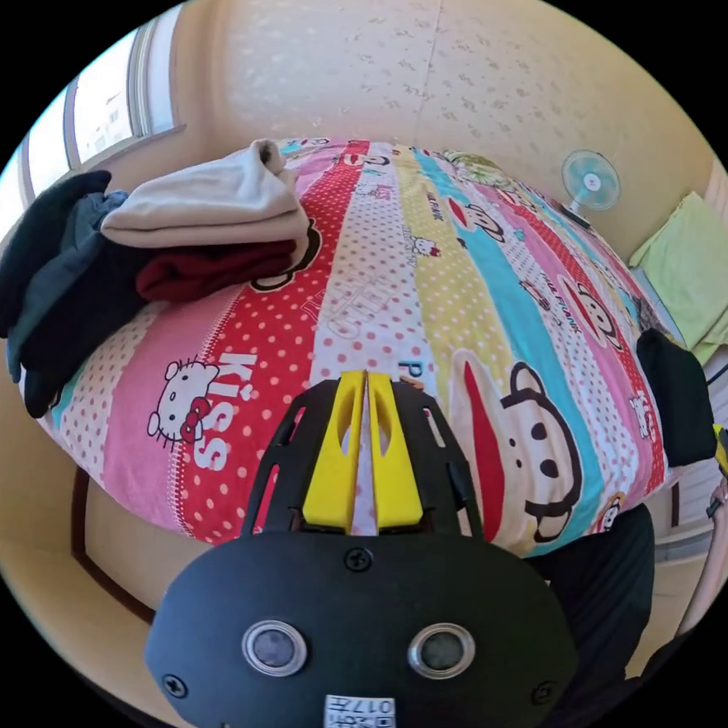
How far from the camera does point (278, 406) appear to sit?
0.22 m

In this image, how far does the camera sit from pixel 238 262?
28.2 centimetres

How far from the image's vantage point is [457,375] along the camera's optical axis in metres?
0.25

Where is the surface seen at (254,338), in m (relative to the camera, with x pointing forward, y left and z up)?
(0.251, 0.125, 0.030)

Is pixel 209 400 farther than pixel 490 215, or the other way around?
pixel 490 215

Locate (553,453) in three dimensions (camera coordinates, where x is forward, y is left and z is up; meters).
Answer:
(0.215, -0.234, -0.107)

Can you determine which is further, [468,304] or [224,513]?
[468,304]

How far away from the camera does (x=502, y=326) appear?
326 millimetres

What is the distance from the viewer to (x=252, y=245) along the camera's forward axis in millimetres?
282

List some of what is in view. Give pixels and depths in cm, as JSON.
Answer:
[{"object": "bedspread", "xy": [465, 304], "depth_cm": 33.9}]

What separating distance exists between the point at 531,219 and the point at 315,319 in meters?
1.01

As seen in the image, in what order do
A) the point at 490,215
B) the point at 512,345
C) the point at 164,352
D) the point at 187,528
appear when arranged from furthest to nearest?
the point at 490,215 > the point at 512,345 > the point at 164,352 > the point at 187,528

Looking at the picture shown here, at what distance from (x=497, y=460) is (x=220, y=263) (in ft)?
1.37

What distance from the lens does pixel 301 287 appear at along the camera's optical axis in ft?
1.01

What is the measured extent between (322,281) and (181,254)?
201 millimetres

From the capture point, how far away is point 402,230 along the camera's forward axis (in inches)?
16.98

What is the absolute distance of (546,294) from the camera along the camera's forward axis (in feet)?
1.37

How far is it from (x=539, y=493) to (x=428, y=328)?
0.807 ft
